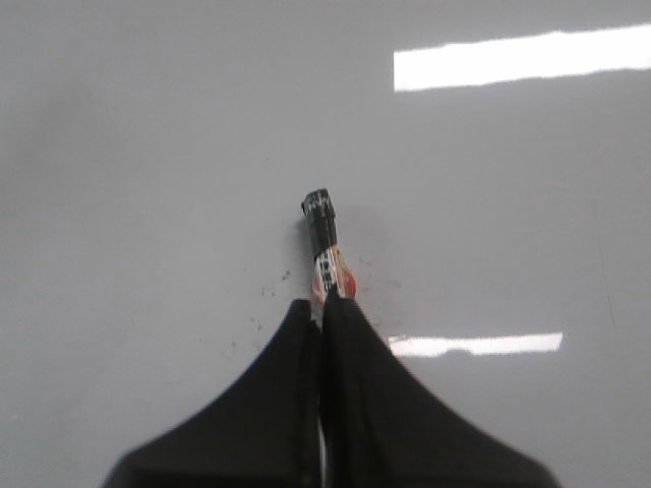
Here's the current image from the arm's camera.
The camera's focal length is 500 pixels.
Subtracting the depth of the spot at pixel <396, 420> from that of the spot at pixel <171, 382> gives 267 millimeters.
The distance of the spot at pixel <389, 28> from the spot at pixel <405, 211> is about 156 millimeters.
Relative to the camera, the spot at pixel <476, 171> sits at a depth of 370 millimeters.
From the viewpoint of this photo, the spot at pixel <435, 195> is 367 millimeters away.
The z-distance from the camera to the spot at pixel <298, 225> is 366 millimeters.
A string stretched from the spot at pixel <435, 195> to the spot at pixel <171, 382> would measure 227 millimeters.
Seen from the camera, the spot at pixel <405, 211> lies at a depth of 365 millimeters.
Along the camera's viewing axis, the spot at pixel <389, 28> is 408 millimeters out.
